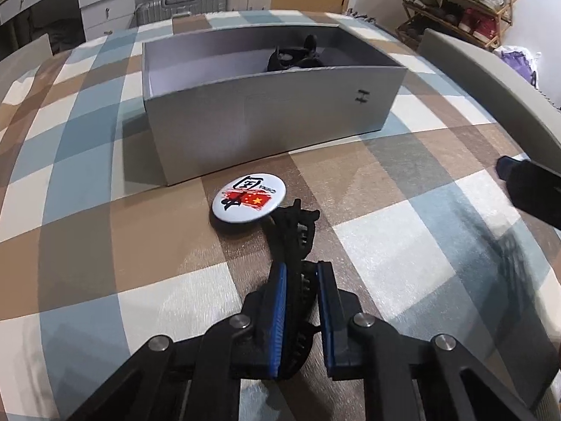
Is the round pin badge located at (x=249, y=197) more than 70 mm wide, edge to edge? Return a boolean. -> false
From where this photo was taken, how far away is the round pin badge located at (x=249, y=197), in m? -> 0.140
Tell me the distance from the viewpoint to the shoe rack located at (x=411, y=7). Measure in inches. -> 47.2
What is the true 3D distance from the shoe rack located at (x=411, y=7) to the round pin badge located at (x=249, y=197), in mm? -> 1772
